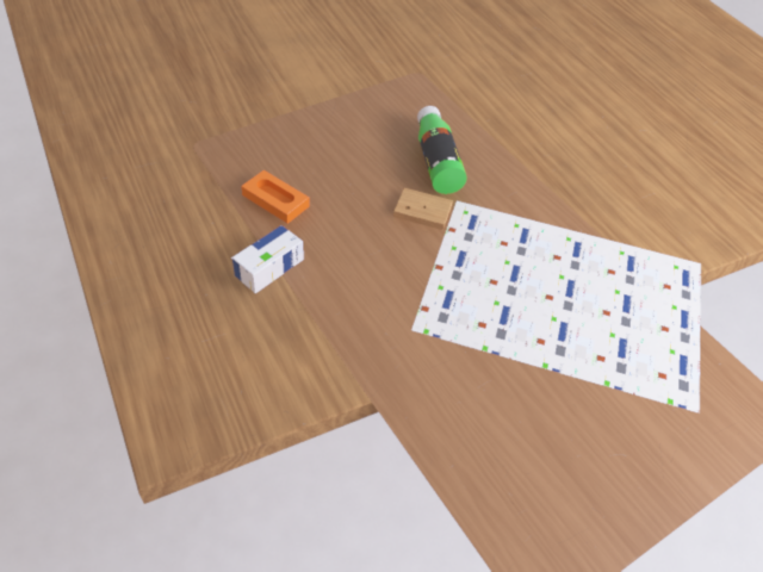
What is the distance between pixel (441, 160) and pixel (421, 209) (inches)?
3 in

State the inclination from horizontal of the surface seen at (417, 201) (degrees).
1 deg

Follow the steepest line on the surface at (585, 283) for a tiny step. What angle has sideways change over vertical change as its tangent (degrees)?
90 deg

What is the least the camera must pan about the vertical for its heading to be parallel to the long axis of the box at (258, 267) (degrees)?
38 deg

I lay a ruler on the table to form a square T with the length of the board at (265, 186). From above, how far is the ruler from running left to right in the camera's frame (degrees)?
57 deg

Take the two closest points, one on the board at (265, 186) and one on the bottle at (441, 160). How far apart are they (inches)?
6 in

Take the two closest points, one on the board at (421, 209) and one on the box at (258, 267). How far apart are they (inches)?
5 in

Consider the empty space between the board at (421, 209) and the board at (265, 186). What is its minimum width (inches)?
4 in

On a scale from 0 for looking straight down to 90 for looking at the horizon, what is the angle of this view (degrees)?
40 deg

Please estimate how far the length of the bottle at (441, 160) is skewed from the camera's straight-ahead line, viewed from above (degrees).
14 deg

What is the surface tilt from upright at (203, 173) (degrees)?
90 deg

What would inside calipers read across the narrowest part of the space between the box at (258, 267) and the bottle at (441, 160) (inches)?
7 in

